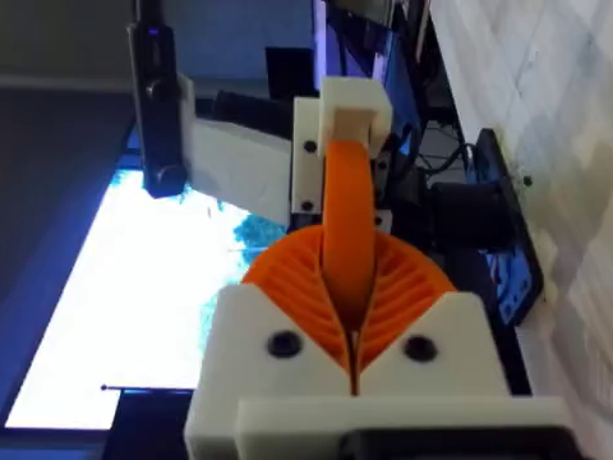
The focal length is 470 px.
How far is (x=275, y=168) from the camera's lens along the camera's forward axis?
12.33 inches

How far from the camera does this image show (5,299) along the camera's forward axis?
2770 mm

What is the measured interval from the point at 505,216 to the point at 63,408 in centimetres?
259.8

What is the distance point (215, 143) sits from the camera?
1.084ft

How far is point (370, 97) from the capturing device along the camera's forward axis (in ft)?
0.73

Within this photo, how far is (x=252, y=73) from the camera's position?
378.0 centimetres

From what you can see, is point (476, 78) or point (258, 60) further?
point (258, 60)

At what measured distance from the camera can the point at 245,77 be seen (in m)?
3.80

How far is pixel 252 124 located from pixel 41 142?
12.614 ft

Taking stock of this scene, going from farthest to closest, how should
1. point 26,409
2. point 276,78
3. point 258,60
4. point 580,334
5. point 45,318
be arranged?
point 258,60, point 45,318, point 26,409, point 276,78, point 580,334

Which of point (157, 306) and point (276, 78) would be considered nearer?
point (276, 78)

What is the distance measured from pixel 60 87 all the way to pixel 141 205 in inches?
56.97

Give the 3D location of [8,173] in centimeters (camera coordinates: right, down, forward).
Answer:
(-204.7, -39.5, 339.8)

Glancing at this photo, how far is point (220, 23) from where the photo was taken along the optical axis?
362.1cm

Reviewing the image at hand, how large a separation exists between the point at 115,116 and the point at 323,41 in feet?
10.59

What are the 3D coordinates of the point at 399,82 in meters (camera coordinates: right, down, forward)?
(0.199, -0.317, 0.986)

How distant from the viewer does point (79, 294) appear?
283.4 cm

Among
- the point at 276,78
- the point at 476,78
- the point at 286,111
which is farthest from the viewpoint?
the point at 276,78

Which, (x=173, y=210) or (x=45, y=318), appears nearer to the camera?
(x=45, y=318)

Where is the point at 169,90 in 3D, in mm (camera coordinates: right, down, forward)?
(-91, -94, 320)

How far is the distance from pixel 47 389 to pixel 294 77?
1974 mm

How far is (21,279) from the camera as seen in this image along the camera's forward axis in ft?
9.39

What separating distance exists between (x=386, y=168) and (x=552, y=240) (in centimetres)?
14.9
